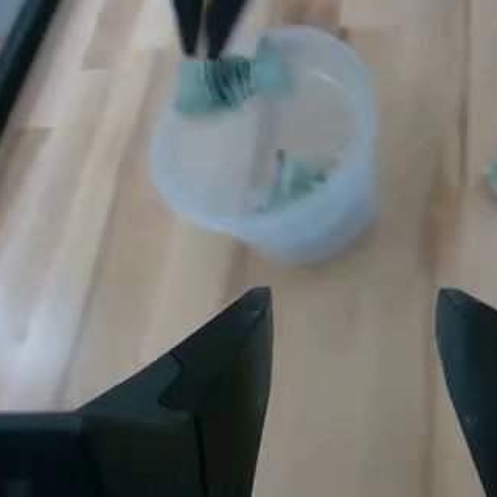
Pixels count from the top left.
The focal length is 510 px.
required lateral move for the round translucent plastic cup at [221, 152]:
Left.
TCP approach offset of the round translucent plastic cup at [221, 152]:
18.7cm.
